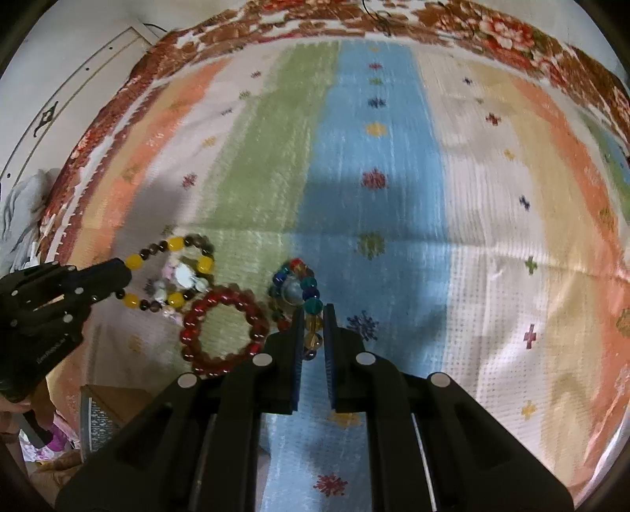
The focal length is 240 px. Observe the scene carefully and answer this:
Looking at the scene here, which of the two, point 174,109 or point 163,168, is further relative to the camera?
point 174,109

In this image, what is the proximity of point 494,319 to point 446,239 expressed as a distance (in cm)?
7.0

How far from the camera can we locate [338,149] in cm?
20.7

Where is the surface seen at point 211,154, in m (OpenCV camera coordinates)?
(-0.116, -0.113, 0.238)

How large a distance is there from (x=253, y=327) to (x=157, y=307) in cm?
9.2

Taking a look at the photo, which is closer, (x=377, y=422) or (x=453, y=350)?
(x=377, y=422)

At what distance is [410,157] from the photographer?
190 millimetres

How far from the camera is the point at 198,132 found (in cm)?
26.3

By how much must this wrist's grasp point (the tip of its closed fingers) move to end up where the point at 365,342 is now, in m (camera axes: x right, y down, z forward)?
(0.032, 0.020, 0.018)

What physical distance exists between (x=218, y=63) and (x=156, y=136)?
23.6 centimetres

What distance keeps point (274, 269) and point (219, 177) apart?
12.0 centimetres

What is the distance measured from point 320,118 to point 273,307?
0.641 ft

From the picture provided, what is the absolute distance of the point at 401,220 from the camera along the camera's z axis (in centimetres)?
17.2

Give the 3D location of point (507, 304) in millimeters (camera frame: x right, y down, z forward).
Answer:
(142, 37, 135)

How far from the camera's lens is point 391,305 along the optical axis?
0.501 feet

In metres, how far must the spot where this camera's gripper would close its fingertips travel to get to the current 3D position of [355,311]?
0.04

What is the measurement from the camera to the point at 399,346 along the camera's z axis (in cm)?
14.2

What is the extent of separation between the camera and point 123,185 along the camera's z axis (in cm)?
26.1

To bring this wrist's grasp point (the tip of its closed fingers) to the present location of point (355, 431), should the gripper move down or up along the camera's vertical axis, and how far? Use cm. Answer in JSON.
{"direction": "down", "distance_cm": 7.7}

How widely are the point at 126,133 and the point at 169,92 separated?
0.421 ft

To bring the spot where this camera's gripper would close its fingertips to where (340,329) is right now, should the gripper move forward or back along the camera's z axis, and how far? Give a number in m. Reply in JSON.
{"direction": "back", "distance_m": 0.031}

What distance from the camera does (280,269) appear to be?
0.17 metres

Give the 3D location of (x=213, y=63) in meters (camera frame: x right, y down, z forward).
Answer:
(-0.223, -0.421, 0.370)

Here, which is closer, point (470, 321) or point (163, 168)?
point (470, 321)

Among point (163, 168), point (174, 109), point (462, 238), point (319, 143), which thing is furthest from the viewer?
point (174, 109)

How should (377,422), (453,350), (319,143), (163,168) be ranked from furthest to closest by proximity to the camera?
(163,168)
(319,143)
(453,350)
(377,422)

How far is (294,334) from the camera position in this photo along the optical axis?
95 millimetres
